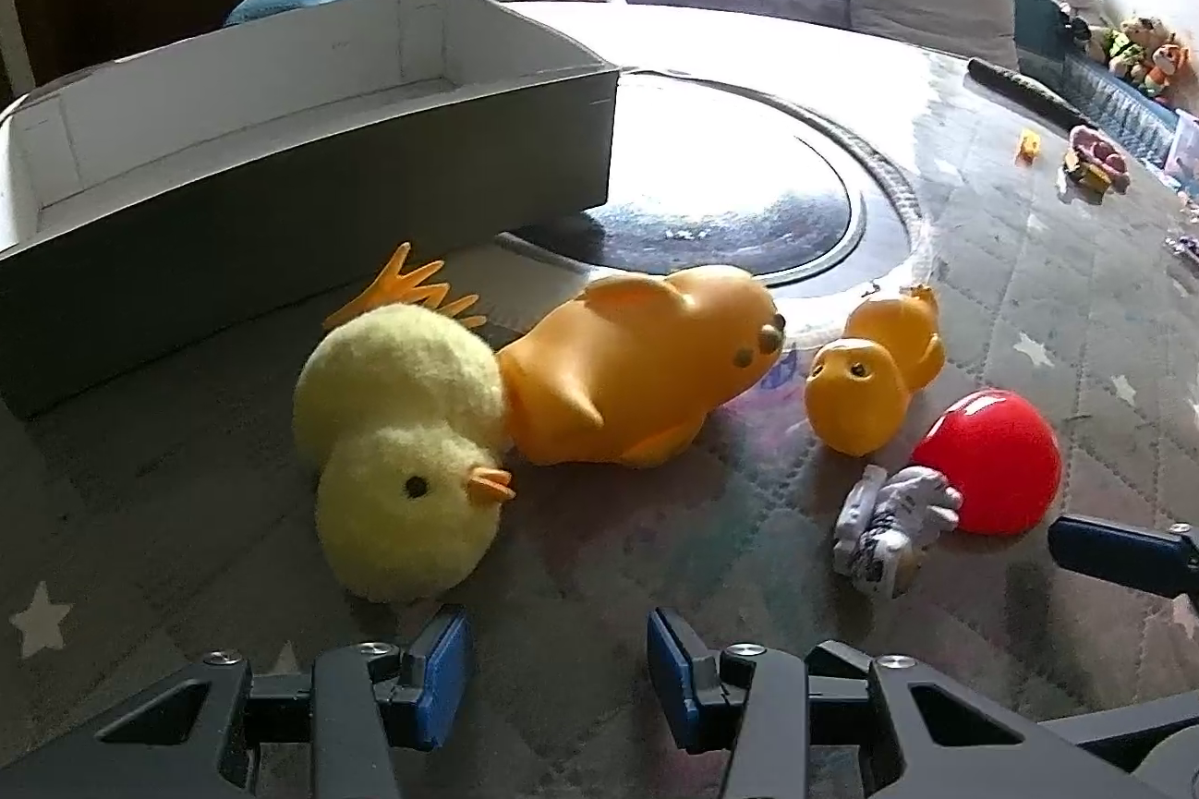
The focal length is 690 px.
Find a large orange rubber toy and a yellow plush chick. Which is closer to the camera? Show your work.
Large orange rubber toy: at (641, 379), depth ≈ 19.5 cm
Yellow plush chick: at (401, 453), depth ≈ 16.2 cm
Depths: 16.2 < 19.5
Answer: yellow plush chick
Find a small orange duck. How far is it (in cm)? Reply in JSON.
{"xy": [872, 388], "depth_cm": 20.3}
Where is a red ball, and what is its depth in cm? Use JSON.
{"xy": [992, 462], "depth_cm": 19.7}
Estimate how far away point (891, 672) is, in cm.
8.7
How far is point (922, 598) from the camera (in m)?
0.191
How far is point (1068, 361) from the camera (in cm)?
27.1
